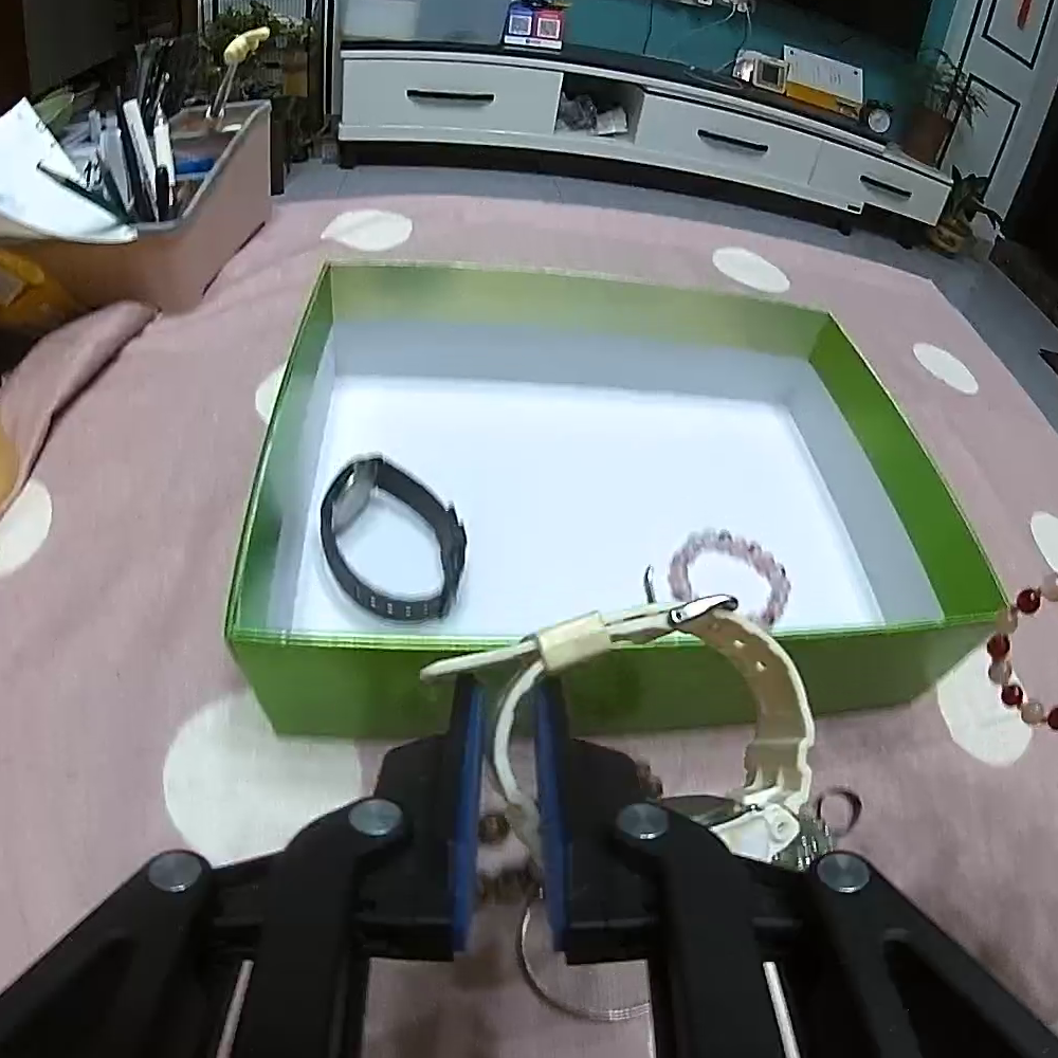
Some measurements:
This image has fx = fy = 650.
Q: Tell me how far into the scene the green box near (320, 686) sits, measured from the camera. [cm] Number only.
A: 18.2
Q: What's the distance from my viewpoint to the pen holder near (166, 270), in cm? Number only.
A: 34.7
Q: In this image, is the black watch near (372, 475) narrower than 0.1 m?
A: yep
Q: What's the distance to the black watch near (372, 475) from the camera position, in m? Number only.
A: 0.272
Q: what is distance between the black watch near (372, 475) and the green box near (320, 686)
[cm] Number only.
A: 11.3
